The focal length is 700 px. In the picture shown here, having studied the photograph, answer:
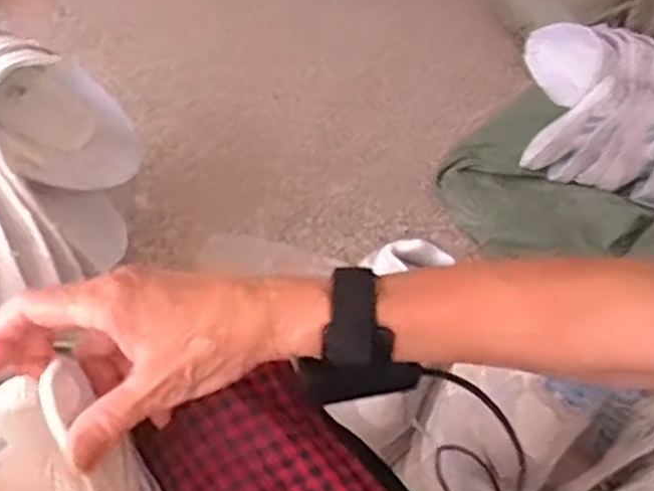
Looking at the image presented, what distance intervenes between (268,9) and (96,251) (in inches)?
36.90

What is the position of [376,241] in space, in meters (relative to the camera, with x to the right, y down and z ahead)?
(0.078, -0.007, 1.093)

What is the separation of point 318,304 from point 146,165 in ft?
2.850

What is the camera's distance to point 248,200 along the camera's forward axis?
111.1 cm

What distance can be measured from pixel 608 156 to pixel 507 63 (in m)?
0.360

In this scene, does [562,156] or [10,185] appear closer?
[10,185]

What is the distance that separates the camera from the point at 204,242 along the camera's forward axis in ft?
3.459

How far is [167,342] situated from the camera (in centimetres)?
34.9

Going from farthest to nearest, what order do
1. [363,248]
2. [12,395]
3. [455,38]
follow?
[455,38] → [363,248] → [12,395]

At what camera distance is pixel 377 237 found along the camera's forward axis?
1.094m

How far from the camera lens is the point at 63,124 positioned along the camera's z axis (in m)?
0.888

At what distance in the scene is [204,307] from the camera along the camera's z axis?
1.153 ft

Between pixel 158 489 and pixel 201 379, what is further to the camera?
pixel 158 489

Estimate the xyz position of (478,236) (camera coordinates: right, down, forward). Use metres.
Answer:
(0.237, -0.014, 1.087)

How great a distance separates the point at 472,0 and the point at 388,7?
197mm

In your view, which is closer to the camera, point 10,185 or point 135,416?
point 135,416

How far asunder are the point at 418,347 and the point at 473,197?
799 mm

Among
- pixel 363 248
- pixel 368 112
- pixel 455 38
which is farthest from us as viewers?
pixel 455 38

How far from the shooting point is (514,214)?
110.0 centimetres

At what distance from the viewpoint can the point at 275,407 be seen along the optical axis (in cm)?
40.8

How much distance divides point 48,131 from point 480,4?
93.5 centimetres

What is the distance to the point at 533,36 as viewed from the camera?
4.443ft

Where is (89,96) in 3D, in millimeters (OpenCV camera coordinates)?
(-297, -188, 880)
